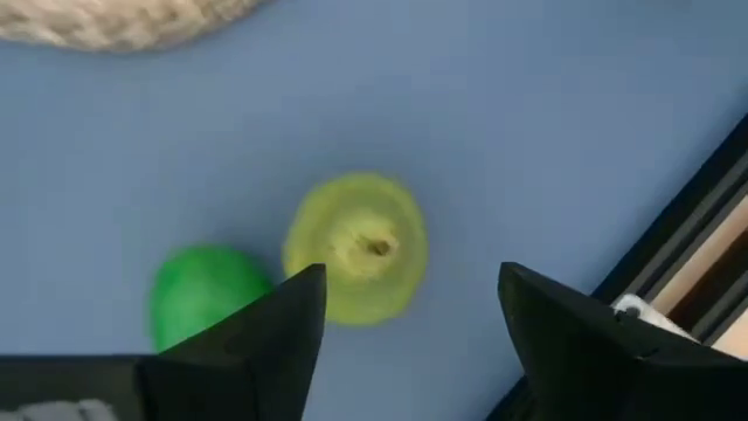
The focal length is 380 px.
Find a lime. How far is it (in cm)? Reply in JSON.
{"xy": [206, 291], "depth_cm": 18.0}
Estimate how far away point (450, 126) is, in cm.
21.9
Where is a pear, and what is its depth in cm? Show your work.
Pixel: (355, 248)
Edges: (283, 249), (428, 249)
Size in the image = 428 - 283 = 145 px
Actual size: about 8.8 cm
Distance from the camera = focal length * actual size / size in the image = 380 * 8.8 / 145 = 23.1 cm
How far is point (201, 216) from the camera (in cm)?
22.3
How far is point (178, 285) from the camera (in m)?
0.18
